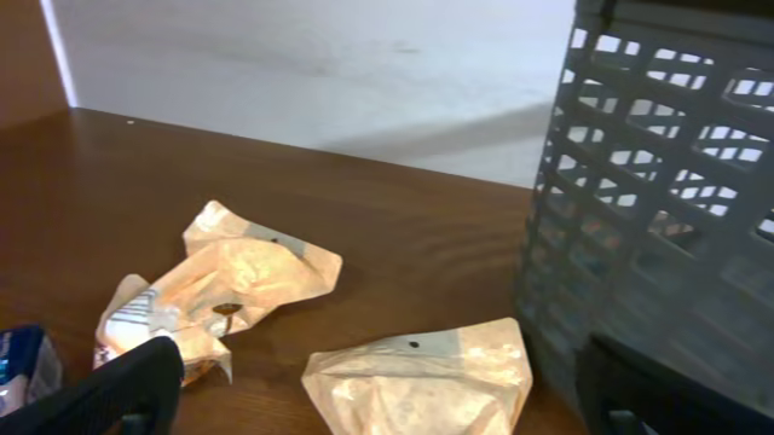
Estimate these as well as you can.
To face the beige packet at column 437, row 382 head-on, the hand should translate 3 cm to the right and 11 cm down.
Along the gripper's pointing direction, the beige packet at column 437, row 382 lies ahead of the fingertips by 9 cm.
